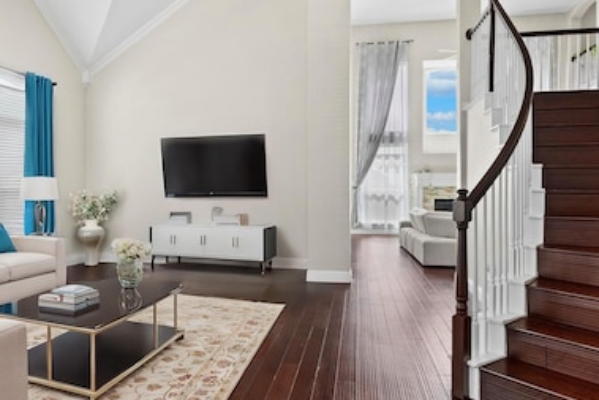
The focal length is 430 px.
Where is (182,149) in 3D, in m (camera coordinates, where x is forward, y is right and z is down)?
(6.08, -1.73, -0.74)

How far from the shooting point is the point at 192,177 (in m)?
6.09

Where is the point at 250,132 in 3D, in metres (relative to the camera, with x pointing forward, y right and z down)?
(5.95, -0.71, -0.97)

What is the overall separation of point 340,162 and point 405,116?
4558 mm

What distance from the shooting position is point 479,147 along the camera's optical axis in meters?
3.96

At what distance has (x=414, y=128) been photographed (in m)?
9.00

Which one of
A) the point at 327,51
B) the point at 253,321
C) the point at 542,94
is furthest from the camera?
the point at 327,51

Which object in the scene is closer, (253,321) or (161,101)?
(253,321)

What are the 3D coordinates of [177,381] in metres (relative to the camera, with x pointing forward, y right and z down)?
(2.39, -0.70, 1.03)

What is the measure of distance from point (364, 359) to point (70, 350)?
1.89m

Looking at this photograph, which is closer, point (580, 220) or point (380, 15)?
point (580, 220)

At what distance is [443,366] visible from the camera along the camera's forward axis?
272 cm

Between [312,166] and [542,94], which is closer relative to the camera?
[542,94]

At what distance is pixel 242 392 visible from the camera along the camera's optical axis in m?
2.31

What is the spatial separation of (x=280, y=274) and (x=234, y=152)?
182cm

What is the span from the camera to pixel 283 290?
15.1 feet

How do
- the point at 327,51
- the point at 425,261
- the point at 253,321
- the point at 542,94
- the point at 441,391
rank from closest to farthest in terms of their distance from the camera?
the point at 441,391 < the point at 253,321 < the point at 542,94 < the point at 327,51 < the point at 425,261

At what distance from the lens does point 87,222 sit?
5.89 m

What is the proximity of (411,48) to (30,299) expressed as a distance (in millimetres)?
8370

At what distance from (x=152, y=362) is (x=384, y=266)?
12.9ft

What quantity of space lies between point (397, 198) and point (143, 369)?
284 inches

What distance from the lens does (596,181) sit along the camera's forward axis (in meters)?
3.29

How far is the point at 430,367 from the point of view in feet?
8.87
